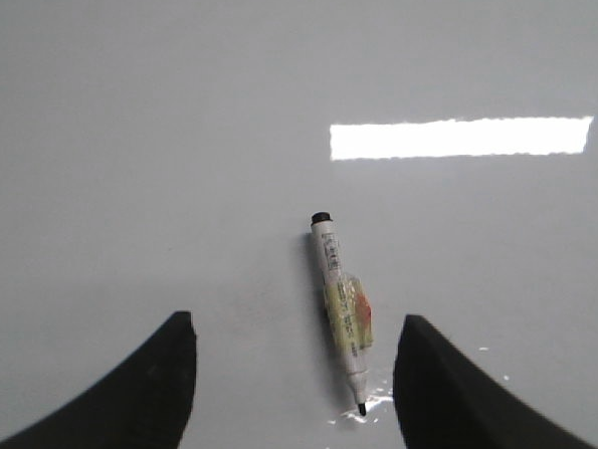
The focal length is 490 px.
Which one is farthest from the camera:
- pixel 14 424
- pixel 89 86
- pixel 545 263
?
pixel 89 86

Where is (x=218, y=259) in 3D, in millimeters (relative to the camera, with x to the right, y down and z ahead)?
(-57, 25, 354)

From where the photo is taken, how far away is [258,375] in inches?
13.18

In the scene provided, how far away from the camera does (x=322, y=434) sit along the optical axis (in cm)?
32.7

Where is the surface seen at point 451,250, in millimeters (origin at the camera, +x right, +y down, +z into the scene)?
(110, 19, 360)

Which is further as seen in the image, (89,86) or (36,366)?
(89,86)

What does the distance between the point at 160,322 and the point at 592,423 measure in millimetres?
295

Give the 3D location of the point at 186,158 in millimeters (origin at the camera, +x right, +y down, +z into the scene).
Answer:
(-85, -50, 374)

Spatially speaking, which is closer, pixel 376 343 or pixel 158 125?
pixel 376 343

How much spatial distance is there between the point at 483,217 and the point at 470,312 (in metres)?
0.071

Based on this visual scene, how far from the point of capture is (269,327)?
0.343 metres

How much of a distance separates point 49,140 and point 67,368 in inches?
6.60

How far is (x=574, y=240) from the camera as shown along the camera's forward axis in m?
0.364

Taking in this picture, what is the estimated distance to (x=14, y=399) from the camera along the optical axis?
0.326 m

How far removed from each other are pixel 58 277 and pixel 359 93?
26.1cm

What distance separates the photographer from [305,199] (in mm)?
368

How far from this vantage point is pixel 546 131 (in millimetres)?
387

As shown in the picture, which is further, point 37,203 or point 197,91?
point 197,91

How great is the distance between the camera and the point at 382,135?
15.07 inches

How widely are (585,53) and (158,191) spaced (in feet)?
1.182

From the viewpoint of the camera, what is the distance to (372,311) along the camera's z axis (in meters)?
0.347

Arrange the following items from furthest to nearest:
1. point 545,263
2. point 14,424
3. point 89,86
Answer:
point 89,86
point 545,263
point 14,424

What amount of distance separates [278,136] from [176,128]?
0.260 feet
